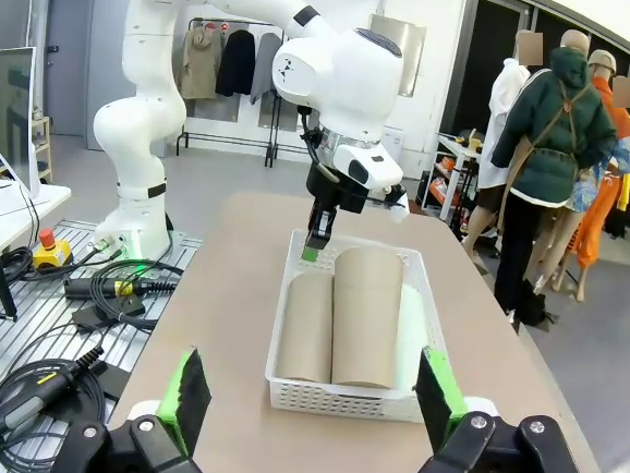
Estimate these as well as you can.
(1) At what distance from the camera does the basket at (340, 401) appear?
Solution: 16 in
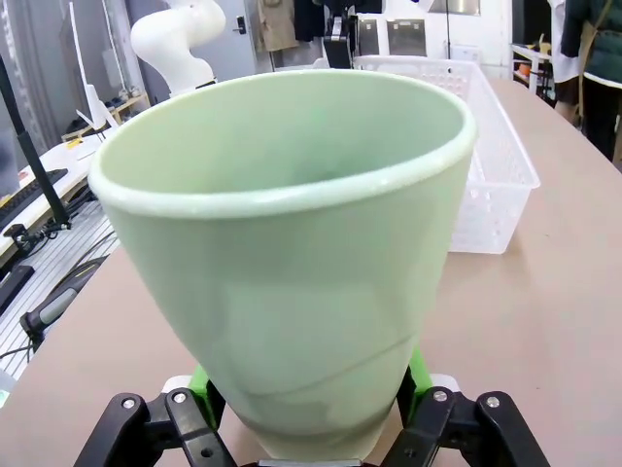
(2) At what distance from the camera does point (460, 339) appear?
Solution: 8 in
